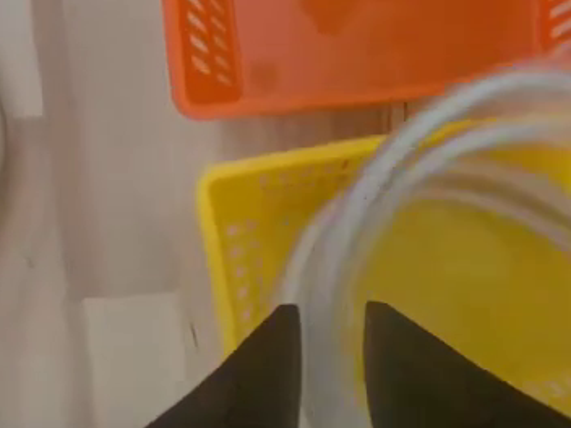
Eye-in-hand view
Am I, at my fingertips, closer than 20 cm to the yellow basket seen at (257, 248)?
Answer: yep
